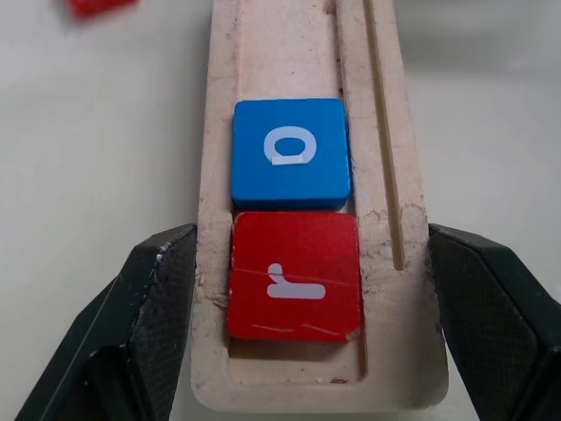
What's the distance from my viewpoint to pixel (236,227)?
The depth is 9.5 centimeters.
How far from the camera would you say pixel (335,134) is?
Approximately 10.3 centimeters.
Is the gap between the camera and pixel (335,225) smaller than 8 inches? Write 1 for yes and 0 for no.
1
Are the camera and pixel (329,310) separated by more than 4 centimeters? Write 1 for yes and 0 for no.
1
